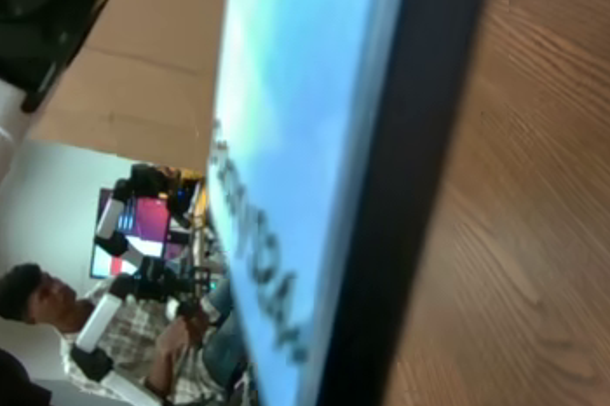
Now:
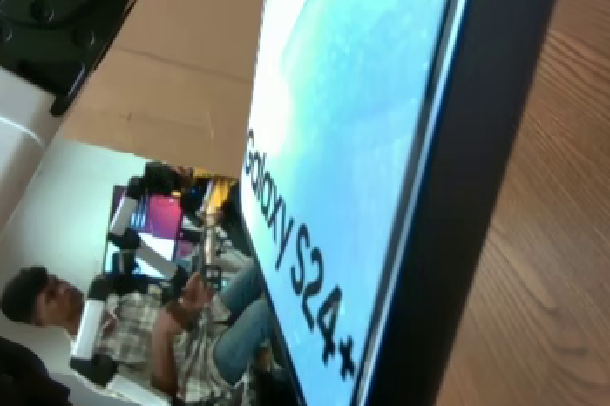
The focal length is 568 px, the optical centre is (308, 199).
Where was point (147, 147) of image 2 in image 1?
[129, 147]
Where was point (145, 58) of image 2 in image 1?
[128, 59]
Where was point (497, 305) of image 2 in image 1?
[483, 300]
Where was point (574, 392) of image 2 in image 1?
[560, 385]
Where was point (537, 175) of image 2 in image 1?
[521, 169]
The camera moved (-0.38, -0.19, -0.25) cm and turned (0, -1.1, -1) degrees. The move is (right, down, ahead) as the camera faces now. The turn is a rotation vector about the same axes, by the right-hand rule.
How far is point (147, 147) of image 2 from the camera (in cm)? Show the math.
Same point in image 1: (129, 147)
Lens distortion: small
Without the rotation = (129, 147) rotated by (0, 1.1, 1) degrees = (142, 144)
Disparity in x = 142 - 147 = -5 px, too small to triangulate
Estimated depth: about 101.1 cm
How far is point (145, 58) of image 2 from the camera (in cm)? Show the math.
Same point in image 1: (128, 59)
Lens distortion: small
Without the rotation = (128, 59) rotated by (0, 1.1, 1) degrees = (142, 57)
Disparity in x = 142 - 145 = -3 px, too small to triangulate
Estimated depth: about 91.7 cm
